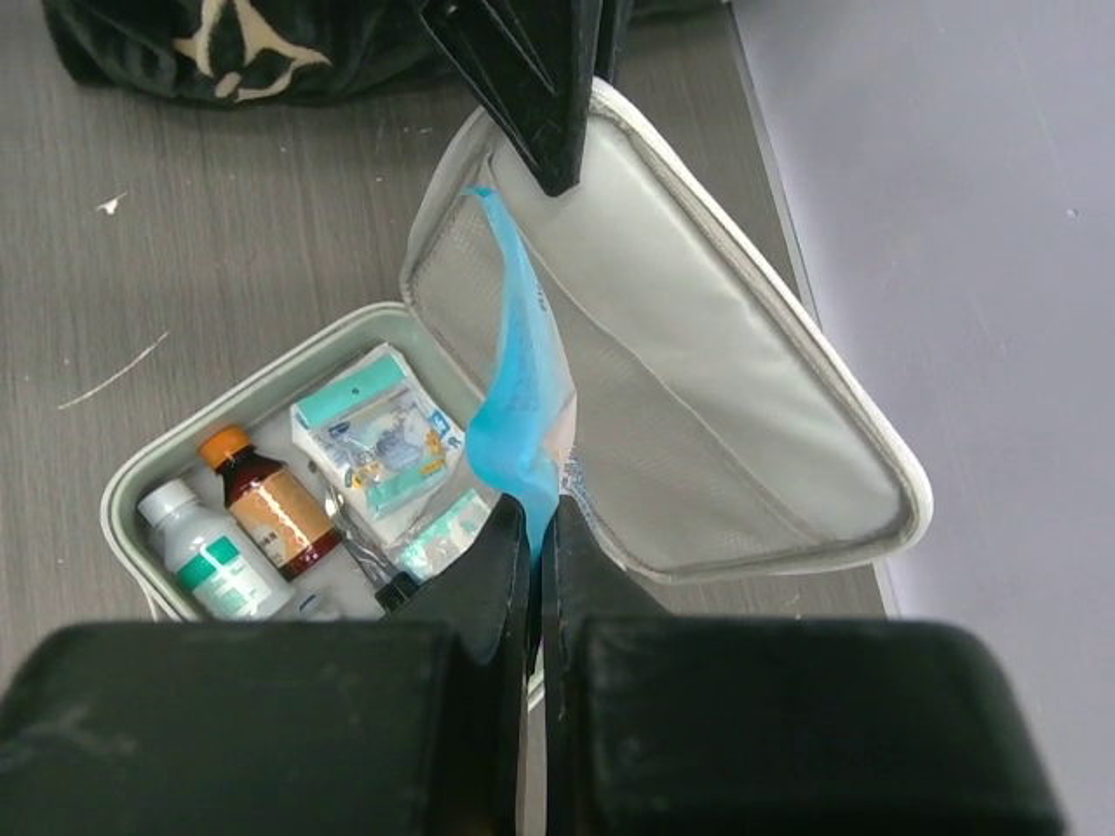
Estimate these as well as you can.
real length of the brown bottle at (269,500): 9.8 cm.
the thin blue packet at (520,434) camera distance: 12.3 cm.
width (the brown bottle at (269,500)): 4.0 cm.
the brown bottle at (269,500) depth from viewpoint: 41.3 cm.
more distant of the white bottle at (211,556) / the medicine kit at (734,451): The white bottle.
